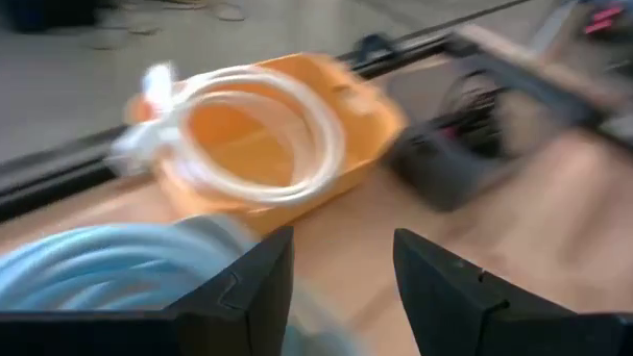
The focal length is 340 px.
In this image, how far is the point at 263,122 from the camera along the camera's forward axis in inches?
14.91

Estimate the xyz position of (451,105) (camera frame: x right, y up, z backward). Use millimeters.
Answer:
(176, 95, -442)

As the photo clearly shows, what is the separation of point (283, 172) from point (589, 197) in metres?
0.367

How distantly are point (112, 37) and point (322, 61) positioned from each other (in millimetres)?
2191

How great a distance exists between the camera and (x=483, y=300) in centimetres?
6.1

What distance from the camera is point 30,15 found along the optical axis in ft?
6.119

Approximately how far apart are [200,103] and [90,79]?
1.854 metres

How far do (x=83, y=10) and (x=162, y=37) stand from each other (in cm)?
45.2

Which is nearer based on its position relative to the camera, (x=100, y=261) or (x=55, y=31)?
(x=100, y=261)

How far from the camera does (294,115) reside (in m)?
0.358

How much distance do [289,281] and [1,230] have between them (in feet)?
0.962

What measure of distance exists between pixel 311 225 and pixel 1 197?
25.3 cm

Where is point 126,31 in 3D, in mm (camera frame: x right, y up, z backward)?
(-1188, 916, -2096)

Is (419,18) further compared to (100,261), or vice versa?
(419,18)

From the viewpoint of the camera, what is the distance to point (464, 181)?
310 mm

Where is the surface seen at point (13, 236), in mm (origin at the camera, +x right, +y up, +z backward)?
(-237, -46, -259)

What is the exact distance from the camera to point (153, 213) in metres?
0.293

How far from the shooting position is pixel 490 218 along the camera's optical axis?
1.159ft

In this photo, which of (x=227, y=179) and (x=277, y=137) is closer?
(x=227, y=179)

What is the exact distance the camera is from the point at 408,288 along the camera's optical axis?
0.092 m

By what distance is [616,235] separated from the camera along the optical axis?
14.27 inches

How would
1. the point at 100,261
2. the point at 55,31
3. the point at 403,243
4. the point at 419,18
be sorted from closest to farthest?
the point at 403,243 → the point at 100,261 → the point at 55,31 → the point at 419,18

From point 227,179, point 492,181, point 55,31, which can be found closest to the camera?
point 227,179
